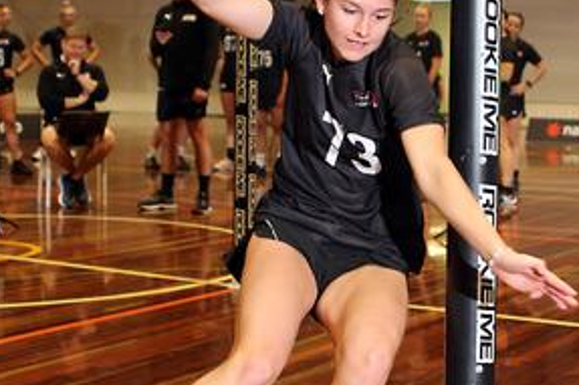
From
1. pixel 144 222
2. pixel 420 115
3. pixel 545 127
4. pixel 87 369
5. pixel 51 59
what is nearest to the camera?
pixel 420 115

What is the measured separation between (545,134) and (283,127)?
20.3 metres

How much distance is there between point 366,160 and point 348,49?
32cm

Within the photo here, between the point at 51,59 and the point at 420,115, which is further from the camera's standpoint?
the point at 51,59

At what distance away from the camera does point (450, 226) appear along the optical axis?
3.43 meters

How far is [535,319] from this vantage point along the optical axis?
709cm

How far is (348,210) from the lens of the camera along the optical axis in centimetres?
359

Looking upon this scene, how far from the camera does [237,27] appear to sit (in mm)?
3434

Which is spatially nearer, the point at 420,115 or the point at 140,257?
the point at 420,115

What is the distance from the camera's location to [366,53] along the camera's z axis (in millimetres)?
3465

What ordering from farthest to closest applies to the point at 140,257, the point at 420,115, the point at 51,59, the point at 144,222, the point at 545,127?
the point at 545,127, the point at 51,59, the point at 144,222, the point at 140,257, the point at 420,115

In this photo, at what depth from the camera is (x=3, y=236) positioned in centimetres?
982

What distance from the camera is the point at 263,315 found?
3358 mm

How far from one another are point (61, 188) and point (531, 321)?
5.73 metres

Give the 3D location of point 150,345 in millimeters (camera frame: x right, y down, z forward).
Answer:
(-652, 720, 6312)

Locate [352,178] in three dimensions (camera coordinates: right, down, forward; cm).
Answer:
(17, -4, 360)

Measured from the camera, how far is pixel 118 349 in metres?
6.23

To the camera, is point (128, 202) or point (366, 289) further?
point (128, 202)

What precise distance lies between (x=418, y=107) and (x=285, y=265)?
53cm

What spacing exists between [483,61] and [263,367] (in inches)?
38.1

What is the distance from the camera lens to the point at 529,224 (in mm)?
10976

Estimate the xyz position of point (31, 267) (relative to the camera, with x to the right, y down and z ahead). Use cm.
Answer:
(-163, 47, 852)

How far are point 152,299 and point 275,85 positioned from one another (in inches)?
185
